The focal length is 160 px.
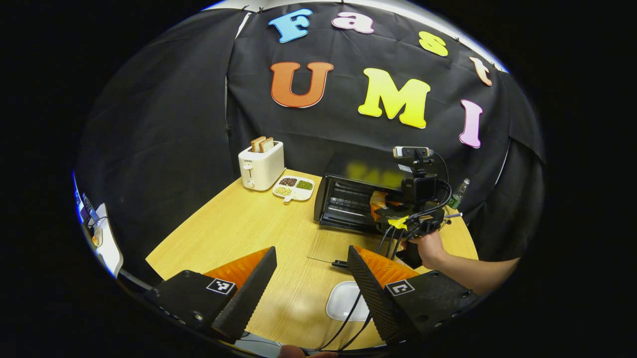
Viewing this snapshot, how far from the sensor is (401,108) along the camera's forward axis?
1.885 feet

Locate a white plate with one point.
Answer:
(343, 301)

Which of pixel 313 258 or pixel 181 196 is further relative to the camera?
pixel 181 196

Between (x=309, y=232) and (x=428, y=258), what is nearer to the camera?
(x=428, y=258)

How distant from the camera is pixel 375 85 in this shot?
54.9 centimetres

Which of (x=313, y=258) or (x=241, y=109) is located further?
(x=241, y=109)

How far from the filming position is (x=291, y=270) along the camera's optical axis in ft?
1.062

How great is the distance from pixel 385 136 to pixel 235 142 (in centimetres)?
77.4

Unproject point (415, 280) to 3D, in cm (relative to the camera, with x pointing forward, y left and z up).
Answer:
(6.7, -6.1, -6.9)

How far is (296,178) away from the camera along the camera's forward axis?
2.158ft

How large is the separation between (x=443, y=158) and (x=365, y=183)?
59.1 centimetres

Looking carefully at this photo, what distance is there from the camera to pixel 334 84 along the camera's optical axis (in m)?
0.582

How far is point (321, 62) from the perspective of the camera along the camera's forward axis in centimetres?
53.3

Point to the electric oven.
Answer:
[348, 196]

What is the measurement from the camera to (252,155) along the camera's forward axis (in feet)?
1.650

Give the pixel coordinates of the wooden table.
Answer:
(239,223)

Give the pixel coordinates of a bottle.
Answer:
(459, 194)

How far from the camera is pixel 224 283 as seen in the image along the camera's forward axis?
6.4 cm

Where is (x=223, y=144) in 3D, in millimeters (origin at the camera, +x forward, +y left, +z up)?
(728, 505, 231)

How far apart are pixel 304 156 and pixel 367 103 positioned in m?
0.418

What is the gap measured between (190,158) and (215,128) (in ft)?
0.710

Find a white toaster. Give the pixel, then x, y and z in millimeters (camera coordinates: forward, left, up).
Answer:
(261,166), at (510, 187, 61)

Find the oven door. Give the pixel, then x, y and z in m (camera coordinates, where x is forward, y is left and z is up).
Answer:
(331,243), at (0.407, -0.039, -0.191)
